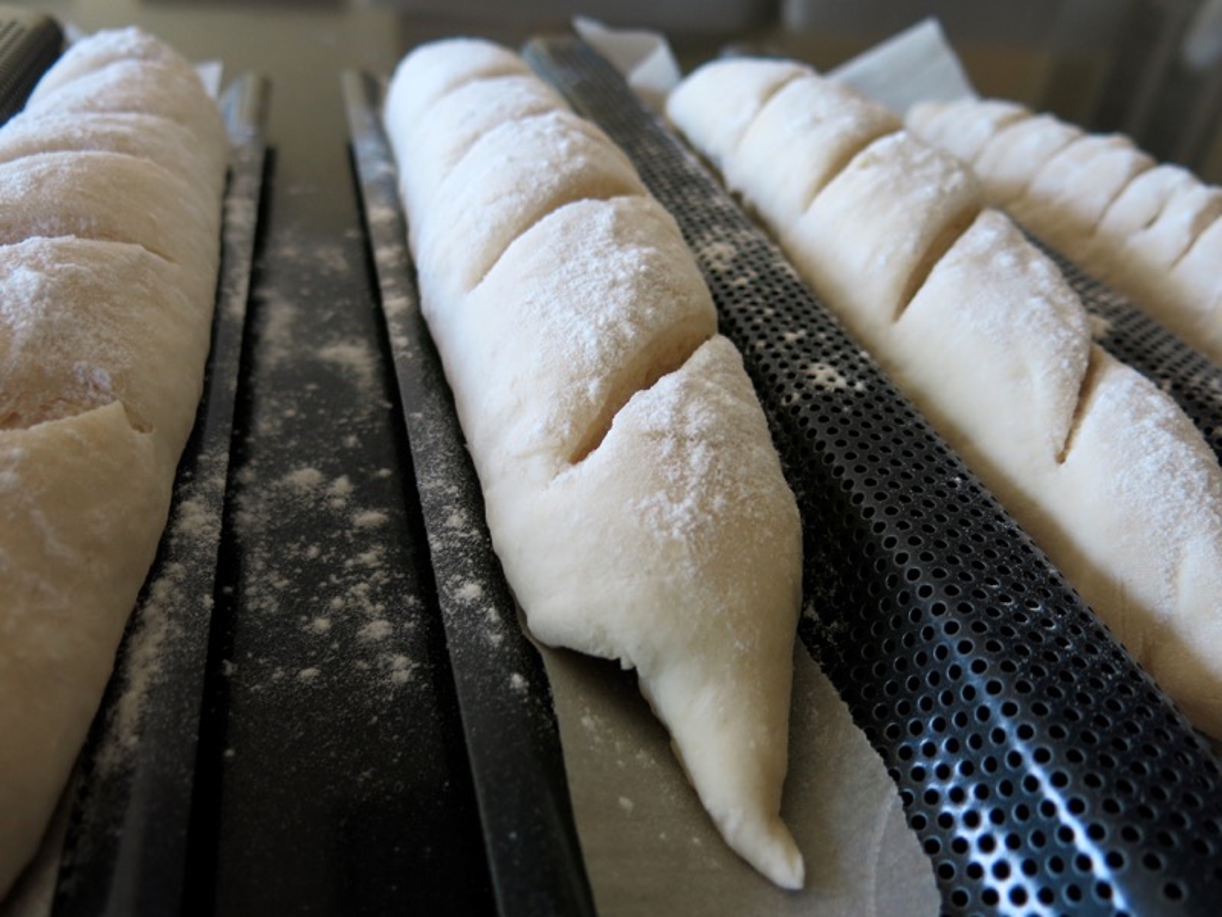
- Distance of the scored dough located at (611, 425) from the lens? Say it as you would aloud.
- Twenty-six centimetres.
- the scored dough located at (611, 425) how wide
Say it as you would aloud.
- Six centimetres.
